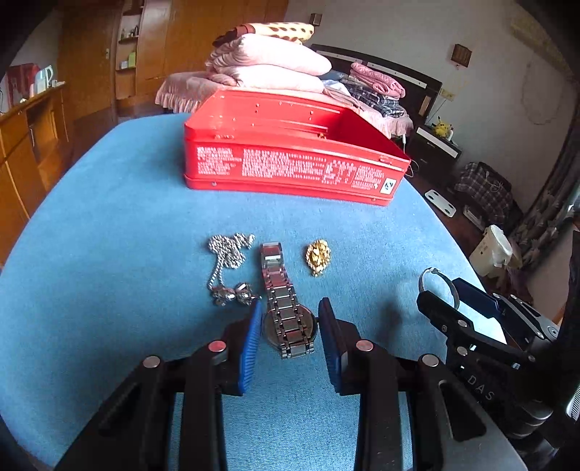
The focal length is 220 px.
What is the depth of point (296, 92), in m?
1.052
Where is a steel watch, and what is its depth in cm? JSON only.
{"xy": [285, 308], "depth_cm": 11.6}
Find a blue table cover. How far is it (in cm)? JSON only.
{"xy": [109, 236], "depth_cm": 14.6}
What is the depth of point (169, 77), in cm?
136.6
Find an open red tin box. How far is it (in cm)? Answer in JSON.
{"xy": [290, 152], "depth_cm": 19.2}
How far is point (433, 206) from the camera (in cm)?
143.8
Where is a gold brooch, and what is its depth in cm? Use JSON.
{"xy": [318, 256], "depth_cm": 17.2}
